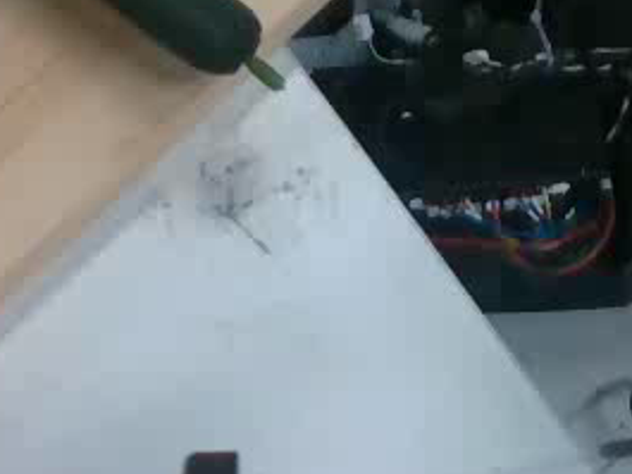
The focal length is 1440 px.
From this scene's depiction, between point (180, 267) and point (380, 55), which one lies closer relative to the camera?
point (180, 267)

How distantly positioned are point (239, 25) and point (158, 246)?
6.3cm

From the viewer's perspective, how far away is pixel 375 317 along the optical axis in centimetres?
36.1

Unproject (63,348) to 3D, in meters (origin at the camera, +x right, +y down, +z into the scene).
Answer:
(-0.063, 0.028, 0.359)

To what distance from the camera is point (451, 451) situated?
0.355 meters

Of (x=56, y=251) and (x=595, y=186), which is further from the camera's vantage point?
(x=595, y=186)

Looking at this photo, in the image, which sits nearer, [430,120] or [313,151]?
[313,151]

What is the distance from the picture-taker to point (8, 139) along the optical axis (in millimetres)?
352

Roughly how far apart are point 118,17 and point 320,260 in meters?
0.079

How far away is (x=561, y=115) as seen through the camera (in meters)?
0.749

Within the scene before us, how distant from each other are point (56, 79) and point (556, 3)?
0.448 metres

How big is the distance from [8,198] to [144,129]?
37mm

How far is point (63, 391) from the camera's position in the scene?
0.357 m

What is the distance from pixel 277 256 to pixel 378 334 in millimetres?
32

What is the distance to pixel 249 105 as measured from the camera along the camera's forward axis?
372mm

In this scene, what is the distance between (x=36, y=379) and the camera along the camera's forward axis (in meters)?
0.358

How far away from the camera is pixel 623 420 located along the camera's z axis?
1.152 m

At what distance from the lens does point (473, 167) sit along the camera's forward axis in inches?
29.17

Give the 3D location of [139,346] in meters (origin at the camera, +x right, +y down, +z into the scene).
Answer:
(-0.044, 0.027, 0.359)

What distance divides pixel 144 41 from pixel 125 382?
0.085 meters

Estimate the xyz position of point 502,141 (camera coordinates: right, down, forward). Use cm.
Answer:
(9.6, -4.9, 74.6)
